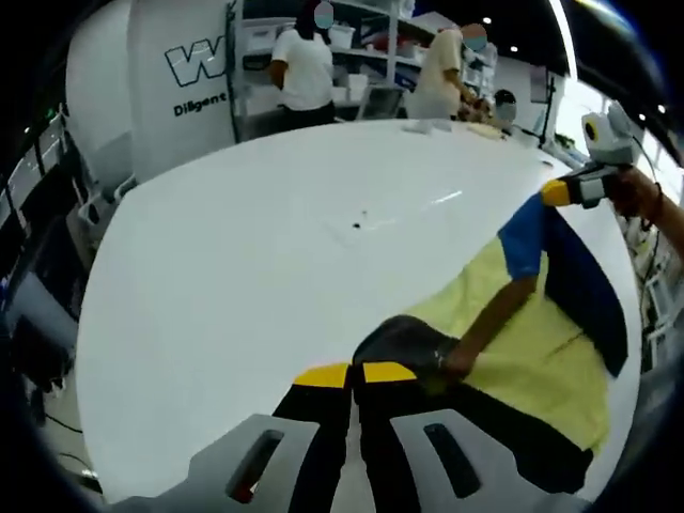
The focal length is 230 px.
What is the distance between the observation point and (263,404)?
0.469 ft

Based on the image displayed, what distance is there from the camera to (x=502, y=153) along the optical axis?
72.2cm

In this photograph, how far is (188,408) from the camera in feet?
0.414

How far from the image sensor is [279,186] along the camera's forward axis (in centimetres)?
38.9

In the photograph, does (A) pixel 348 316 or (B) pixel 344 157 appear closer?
(A) pixel 348 316

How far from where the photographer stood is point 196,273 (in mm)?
237

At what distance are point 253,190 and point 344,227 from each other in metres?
0.202

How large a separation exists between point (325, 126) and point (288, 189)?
0.535m

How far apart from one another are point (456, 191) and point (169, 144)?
2.338m

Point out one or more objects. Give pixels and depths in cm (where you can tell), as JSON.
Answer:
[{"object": "blue panel", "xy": [526, 237], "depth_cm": 18.7}, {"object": "white table", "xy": [246, 278], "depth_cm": 23.5}, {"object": "yellow garment", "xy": [534, 353]}]

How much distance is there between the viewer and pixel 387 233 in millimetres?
294

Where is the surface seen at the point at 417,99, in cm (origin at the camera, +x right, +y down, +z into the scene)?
(40.0, -89.0, 102.3)

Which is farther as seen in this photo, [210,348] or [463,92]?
[463,92]

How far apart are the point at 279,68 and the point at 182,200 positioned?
3.918 ft

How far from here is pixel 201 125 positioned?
1571 mm

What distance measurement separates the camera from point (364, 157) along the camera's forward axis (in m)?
0.498

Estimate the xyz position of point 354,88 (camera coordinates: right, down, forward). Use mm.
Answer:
(71, -1633, 1765)

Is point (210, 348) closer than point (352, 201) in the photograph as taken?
Yes
